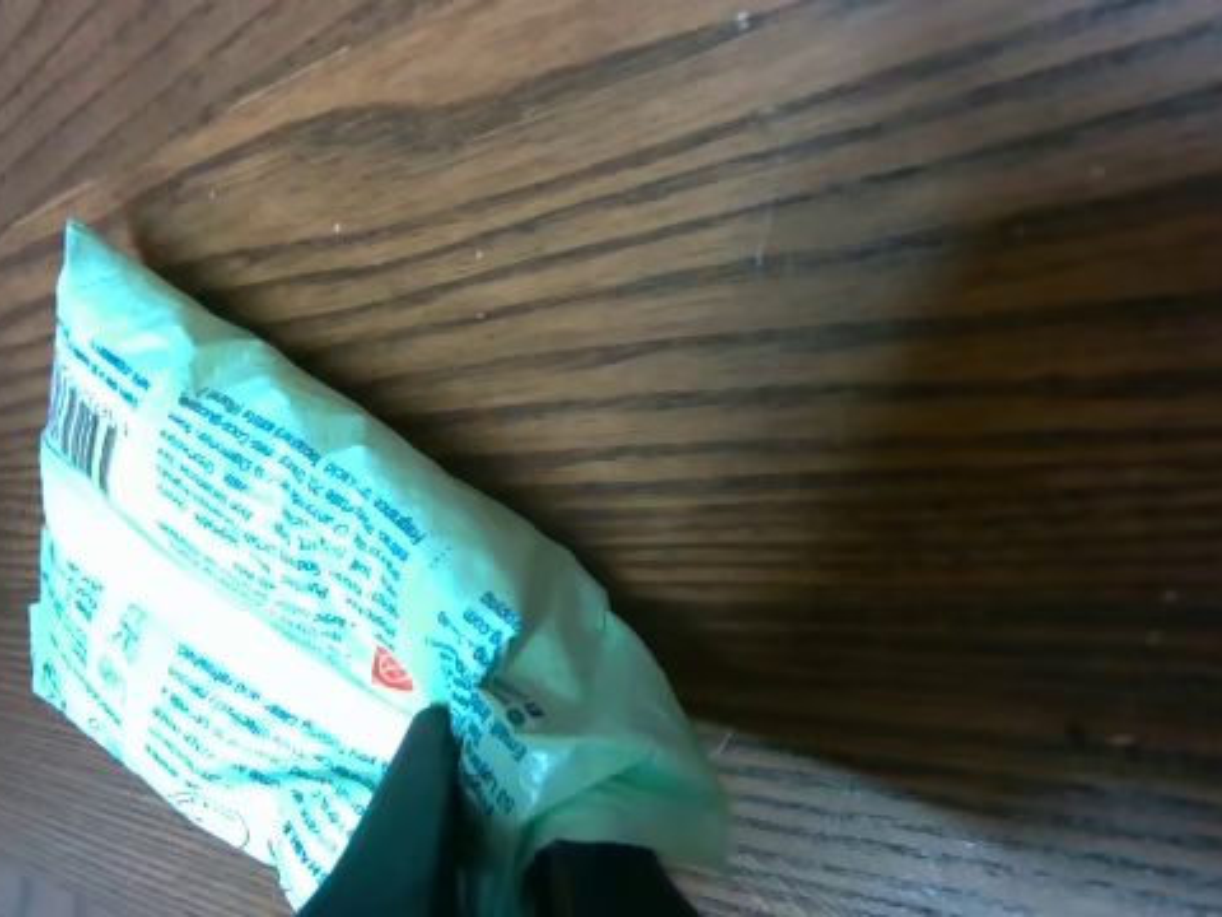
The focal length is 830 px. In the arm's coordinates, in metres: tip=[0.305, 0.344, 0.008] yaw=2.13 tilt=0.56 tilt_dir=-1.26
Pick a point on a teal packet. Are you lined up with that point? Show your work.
Teal packet: at (299, 589)
Where the gripper would land: (600, 680)
Error right in the picture ~ -0.037 m
Error up in the picture ~ 0.011 m
Picture right, in the arm's axes = (cos(yaw), sin(yaw)) = (cos(2.13), sin(2.13)) = (-0.531, 0.848)
Picture up, in the arm's axes = (-sin(yaw), cos(yaw)) = (-0.848, -0.531)
Move = error right * picture right + error up * picture up = -0.037 * (-0.531, 0.848) + 0.011 * (-0.848, -0.531) = (0.010, -0.037) m
Target = tip + move = (0.305, 0.344) + (0.010, -0.037) = (0.315, 0.307) m
Length of the move = sqrt(0.010**2 + (-0.037)**2) = 0.038 m
Lined up (within 0.02 m)? 0.038 >= 0.02, so no
